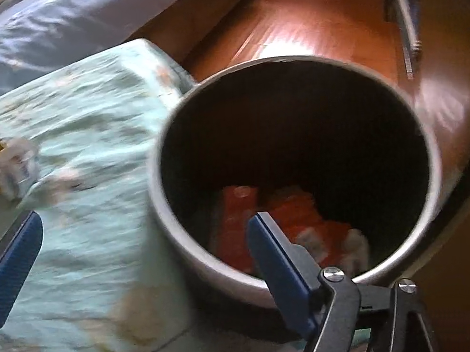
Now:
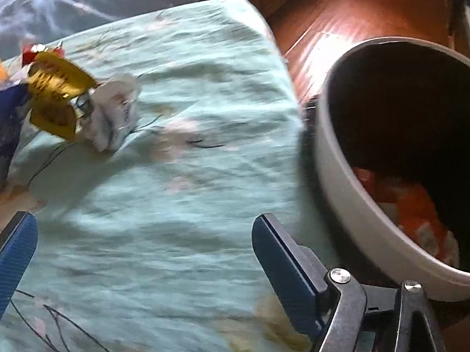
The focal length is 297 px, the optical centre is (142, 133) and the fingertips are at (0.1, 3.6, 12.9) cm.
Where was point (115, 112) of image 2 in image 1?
[14, 170]
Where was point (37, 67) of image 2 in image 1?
out of view
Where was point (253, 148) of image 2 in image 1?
[116, 186]
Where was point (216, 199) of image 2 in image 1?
[86, 230]
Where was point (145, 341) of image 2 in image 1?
[37, 337]
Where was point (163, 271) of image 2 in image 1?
[48, 286]
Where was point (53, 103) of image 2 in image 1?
out of view
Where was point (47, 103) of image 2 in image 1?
out of view
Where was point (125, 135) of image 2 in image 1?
[29, 185]
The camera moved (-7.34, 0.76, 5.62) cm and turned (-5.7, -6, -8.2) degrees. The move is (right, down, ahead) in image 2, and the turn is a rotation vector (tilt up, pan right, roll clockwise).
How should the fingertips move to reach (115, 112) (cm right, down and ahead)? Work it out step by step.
Same point in image 1: (14, 170)
Lens distortion: too large to triangulate
Depth by eye ≈ 21.2 cm
Right of the camera = (x - centre x) · depth / focal length = (115 - 142) · 21.2 / 297 = -1.9 cm
Down from the camera = (y - centre y) · depth / focal length = (112 - 133) · 21.2 / 297 = -1.5 cm
From the fingertips = (right, down, depth) - fingertips = (-1.9, -1.5, 21.2) - (0.1, 3.6, 12.9) = (-2.0, -5.1, 8.3) cm
Between the fingers? no
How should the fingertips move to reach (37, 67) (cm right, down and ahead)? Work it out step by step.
Same point in image 1: out of view, so can't triangulate
Depth by eye ≈ 23.7 cm
Right of the camera ≈ -8.9 cm
Down from the camera ≈ -5.6 cm
From the fingertips = (right, down, depth) - fingertips = (-8.9, -5.6, 23.7) - (0.1, 3.6, 12.9) = (-9.0, -9.2, 10.8) cm
Between the fingers? no
